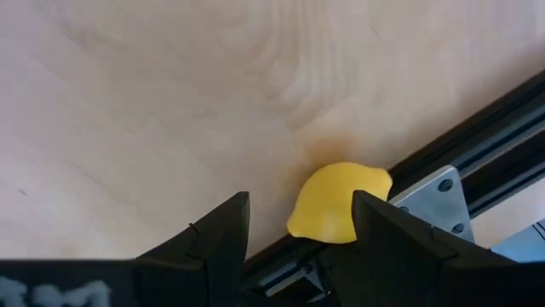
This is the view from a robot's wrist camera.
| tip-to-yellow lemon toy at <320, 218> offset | right 0.014m, down 0.027m and forward 0.030m |
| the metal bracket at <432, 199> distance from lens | 0.170m |
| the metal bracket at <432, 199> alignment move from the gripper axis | right 0.087m and down 0.030m |
